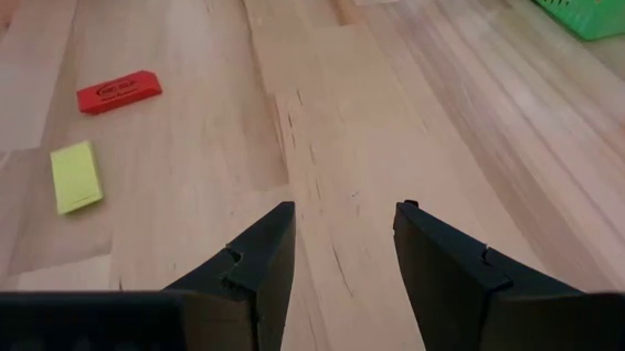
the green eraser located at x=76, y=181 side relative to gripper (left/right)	Left
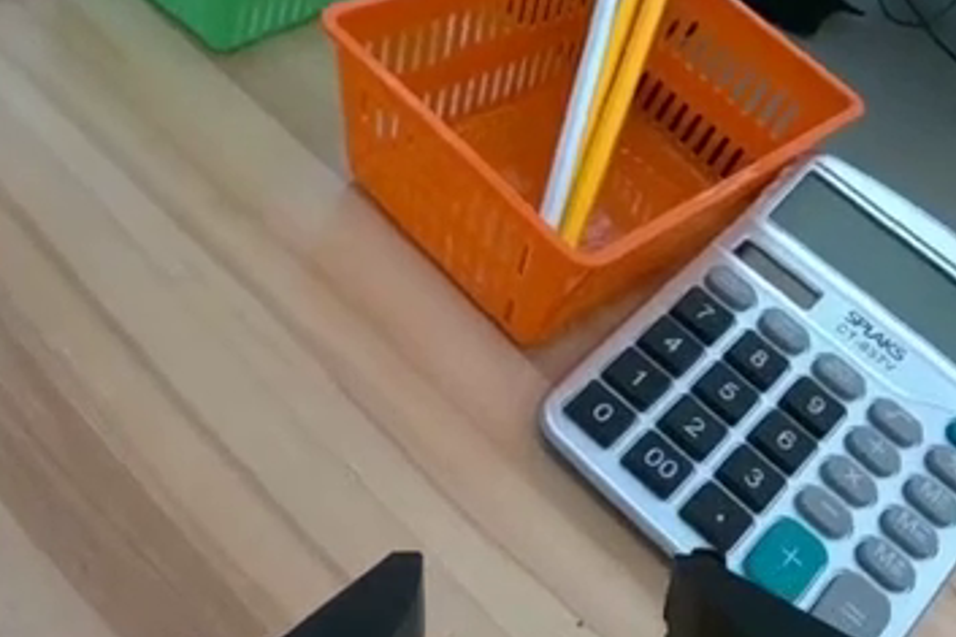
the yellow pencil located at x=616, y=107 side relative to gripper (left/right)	Right
